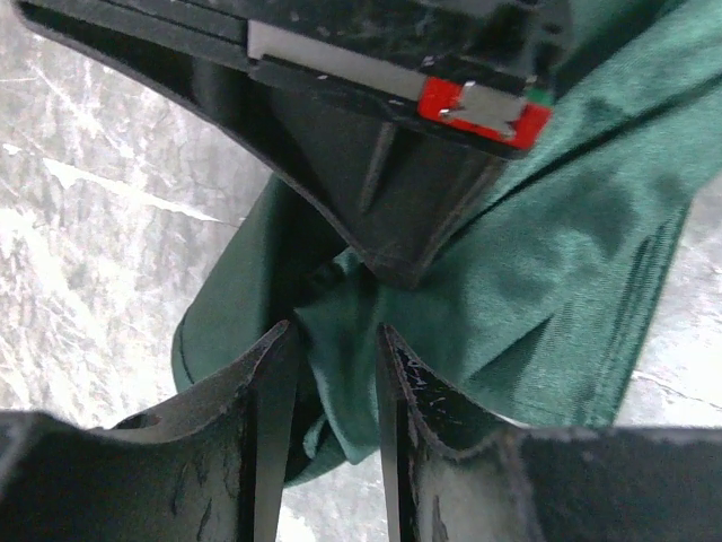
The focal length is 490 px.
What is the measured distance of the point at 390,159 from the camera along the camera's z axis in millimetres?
116

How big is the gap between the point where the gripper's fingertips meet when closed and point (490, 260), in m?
0.054

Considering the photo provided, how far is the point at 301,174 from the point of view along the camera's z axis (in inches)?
4.95

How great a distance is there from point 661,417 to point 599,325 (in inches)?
1.33

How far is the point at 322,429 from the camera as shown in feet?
0.568

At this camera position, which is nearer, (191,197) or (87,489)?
(87,489)

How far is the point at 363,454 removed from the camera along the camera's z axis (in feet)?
0.561

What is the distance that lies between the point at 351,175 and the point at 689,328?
0.110 meters

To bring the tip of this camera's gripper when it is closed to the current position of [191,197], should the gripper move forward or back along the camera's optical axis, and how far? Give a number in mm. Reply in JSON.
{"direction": "forward", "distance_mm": 52}

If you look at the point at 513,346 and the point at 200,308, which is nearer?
the point at 513,346

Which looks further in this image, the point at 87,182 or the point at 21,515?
the point at 87,182

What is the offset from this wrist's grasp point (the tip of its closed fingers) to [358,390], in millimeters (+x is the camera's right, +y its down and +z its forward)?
(7, 22, 17)

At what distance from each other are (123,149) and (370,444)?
16.2 centimetres

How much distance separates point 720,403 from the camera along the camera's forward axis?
0.143 metres

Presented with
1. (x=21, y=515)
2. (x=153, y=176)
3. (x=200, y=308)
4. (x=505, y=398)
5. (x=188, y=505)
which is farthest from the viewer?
(x=153, y=176)

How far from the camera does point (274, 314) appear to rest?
0.162 metres

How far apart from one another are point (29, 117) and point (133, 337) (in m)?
0.117

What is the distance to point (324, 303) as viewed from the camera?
0.168 m

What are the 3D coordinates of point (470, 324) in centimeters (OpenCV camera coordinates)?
(3.5, 1.7, 15.6)

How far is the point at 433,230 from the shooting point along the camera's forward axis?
0.130 m

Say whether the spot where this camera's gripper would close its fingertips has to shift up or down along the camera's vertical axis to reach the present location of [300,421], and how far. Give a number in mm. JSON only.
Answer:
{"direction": "down", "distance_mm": 34}

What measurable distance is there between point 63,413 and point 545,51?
0.872 feet

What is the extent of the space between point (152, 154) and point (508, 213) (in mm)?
149

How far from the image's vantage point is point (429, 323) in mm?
162

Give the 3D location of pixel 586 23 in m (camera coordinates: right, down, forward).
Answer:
(0.065, -0.071, 0.140)

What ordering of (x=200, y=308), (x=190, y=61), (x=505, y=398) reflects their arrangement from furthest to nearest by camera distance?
(x=200, y=308) > (x=505, y=398) > (x=190, y=61)

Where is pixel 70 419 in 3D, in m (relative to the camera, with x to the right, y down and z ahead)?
(-0.146, 0.074, 0.240)
